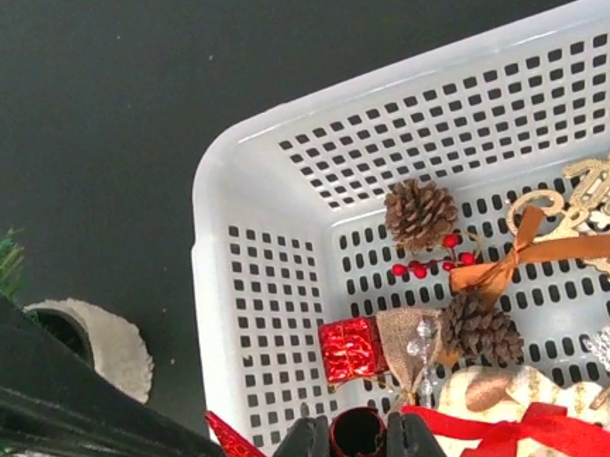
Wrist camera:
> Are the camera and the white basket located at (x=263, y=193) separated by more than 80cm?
No
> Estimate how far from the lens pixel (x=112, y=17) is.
52.3cm
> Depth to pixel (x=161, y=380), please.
41.7cm
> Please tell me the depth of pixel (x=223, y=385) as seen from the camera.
27.8cm
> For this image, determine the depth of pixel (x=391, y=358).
32.7cm
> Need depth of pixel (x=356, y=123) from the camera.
30.1cm
